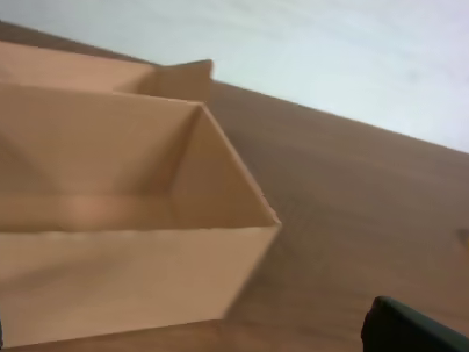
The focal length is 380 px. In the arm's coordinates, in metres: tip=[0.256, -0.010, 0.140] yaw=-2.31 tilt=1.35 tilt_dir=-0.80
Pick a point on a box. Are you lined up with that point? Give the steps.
Box: at (66, 205)
Going straight down, the gripper lands: below the image
Offset right in the image ≈ -0.060 m
Offset up in the image ≈ 0.179 m
Image right, in the arm's axes = (cos(yaw), sin(yaw)) = (cos(-2.31), sin(-2.31)) = (-0.674, -0.739)
Image up, in the arm's axes = (-sin(yaw), cos(yaw)) = (0.739, -0.674)
Move = offset right × image right + offset up × image up = -0.060 × (-0.674, -0.739) + 0.179 × (0.739, -0.674) = (0.173, -0.076) m
Target = tip + move = (0.256, -0.010) + (0.173, -0.076) = (0.429, -0.086) m
Length of the move = √(0.173² + (-0.076)²) = 0.189 m
Lined up (within 0.02 m)? 0.189 ≥ 0.02, so no
